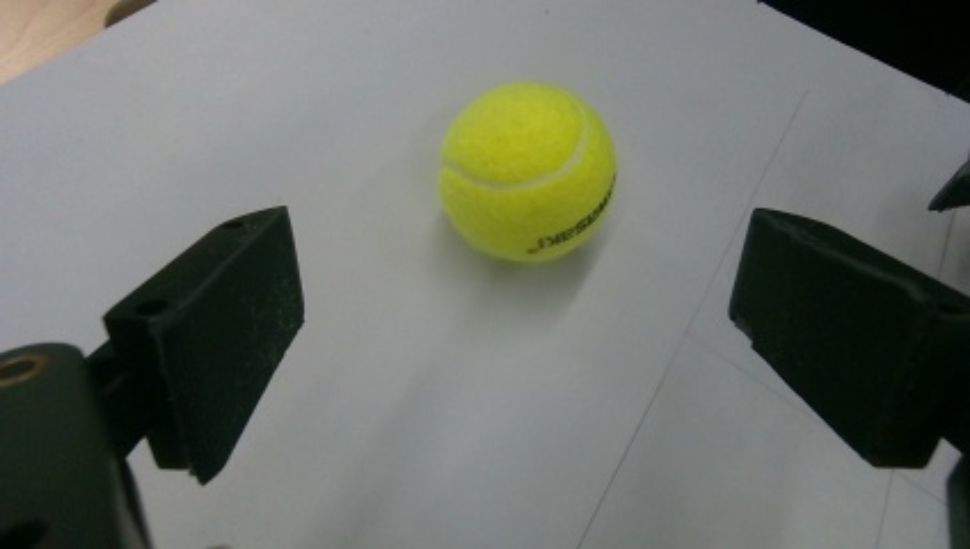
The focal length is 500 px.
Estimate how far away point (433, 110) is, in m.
0.24
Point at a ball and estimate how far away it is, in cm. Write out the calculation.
Position in the image: (529, 172)
Opposite edges: (527, 83), (527, 261)
Apparent size = 261 - 83 = 178 px
Real size: about 6.2 cm
Distance from the camera = focal length * real size / apparent size = 500 * 6.2 / 178 = 17.4 cm
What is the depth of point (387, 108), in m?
0.24
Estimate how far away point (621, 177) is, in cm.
24.0
